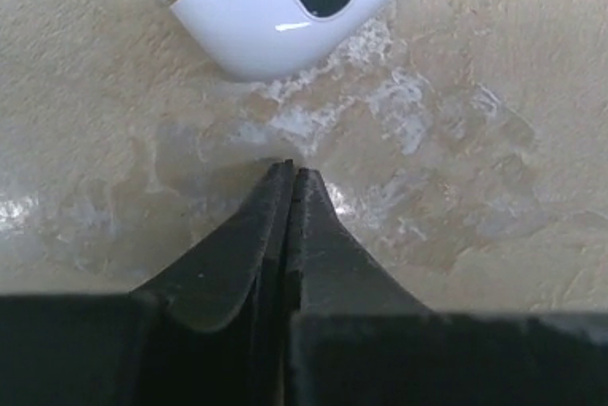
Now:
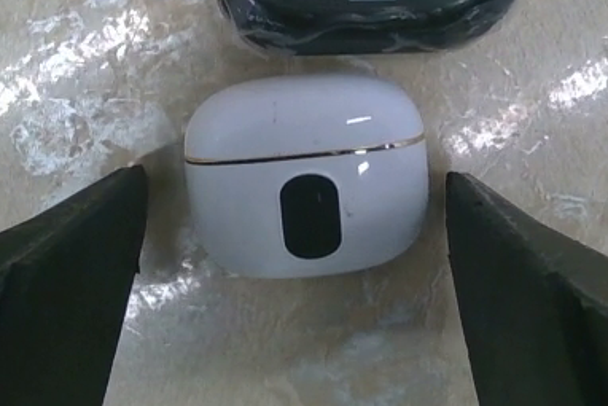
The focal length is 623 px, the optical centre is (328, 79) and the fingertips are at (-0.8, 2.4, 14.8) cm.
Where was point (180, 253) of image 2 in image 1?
out of view
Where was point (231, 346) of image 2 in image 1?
[117, 71]
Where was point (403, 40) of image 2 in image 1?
out of view
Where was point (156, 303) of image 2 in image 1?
out of view
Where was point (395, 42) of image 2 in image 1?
out of view
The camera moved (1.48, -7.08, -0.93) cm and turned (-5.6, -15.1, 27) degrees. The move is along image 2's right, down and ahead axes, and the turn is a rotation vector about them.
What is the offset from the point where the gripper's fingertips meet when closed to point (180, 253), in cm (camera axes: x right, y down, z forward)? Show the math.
In image 1: out of view, so can't triangulate
Depth by eye: about 15.4 cm
Right of the camera = (x - centre x) * depth / focal length = (180 - 328) * 15.4 / 623 = -3.7 cm
Down from the camera = (y - centre y) * depth / focal length = (253 - 79) * 15.4 / 623 = 4.3 cm
Offset = (right, down, depth) - fingertips = (-3.7, 4.3, 15.4) - (-0.8, 2.4, 14.8) = (-2.9, 1.9, 0.6) cm
Between the fingers? maybe
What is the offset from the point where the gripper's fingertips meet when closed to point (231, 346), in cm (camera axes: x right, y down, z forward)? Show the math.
In image 1: (117, 71)
Lens distortion: small
Without the rotation = (117, 71) rotated by (5.6, 15.1, -27) degrees = (288, 69)
Shift in y = 69 - 346 = -277 px
Pixels from centre = 69 - 79 = -10 px
Depth = (focal length * move down - pixels from centre * move ahead) / shift = (623 * (-7.08) - (-10) * (-0.93)) / (-277) = (-4410.84 - 9.3) / (-277) = -4420.14 / (-277) = 16.0 cm
Right of the camera = (x - centre x) * depth / focal length = (231 - 328) * 16.0 / 623 = -2.5 cm
Down from the camera = (y - centre y) * depth / focal length = (346 - 79) * 16.0 / 623 = 6.9 cm
Offset = (right, down, depth) - fingertips = (-2.5, 6.9, 16.0) - (-0.8, 2.4, 14.8) = (-1.7, 4.5, 1.2) cm
Between the fingers? no
